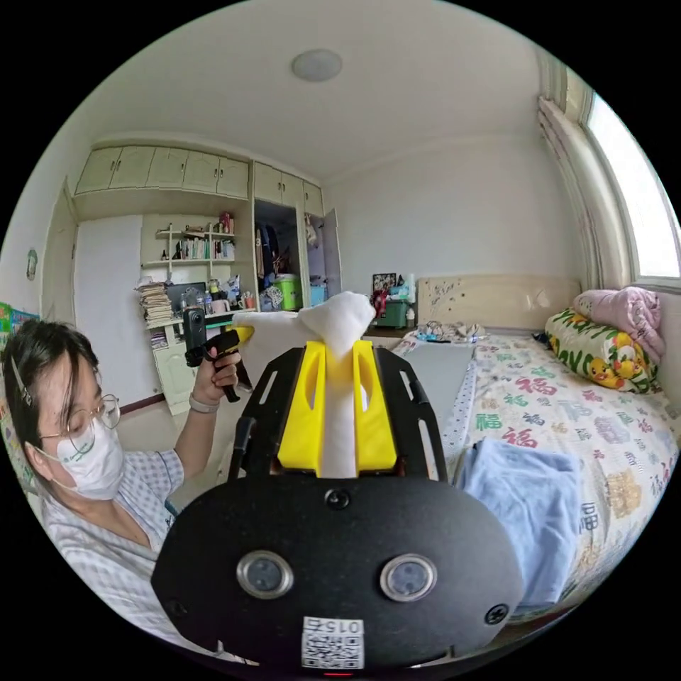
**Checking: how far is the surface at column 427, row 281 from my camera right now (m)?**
I'd say 2.556 m.

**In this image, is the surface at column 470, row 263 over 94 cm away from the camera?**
yes

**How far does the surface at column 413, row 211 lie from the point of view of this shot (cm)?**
245.2 cm or so.

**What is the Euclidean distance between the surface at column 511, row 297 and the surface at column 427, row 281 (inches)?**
46.1 in

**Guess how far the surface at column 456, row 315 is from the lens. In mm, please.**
I'd estimate 2370 mm.

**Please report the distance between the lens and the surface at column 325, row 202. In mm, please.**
Approximately 3214 mm.

